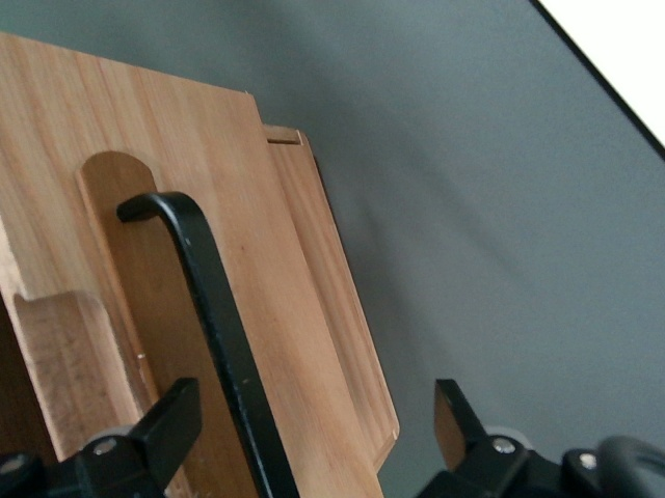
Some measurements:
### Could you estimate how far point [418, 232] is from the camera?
It's 38.0 centimeters away.

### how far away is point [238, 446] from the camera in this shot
Estimated at 15.8 centimeters.

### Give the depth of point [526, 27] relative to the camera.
Maybe 30.8 centimeters.

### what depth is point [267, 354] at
Roughly 21.4 centimeters from the viewpoint.

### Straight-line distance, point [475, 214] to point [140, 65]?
~45.9 centimeters

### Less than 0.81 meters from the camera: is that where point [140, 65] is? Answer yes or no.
yes

